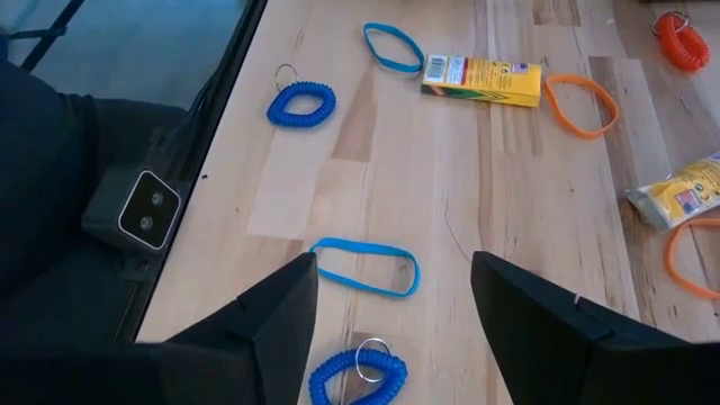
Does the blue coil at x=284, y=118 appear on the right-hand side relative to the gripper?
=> no
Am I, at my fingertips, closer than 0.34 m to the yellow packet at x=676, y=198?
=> yes
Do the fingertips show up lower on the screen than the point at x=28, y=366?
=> No.
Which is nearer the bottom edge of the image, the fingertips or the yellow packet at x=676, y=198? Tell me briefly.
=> The fingertips are closer to the bottom edge than the yellow packet at x=676, y=198.
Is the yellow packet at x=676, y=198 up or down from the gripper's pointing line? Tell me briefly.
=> Go down.
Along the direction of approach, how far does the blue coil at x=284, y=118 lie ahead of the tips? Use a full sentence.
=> Along the gripper's pointing direction, the blue coil at x=284, y=118 lies ahead of the fingertips by 209 mm.
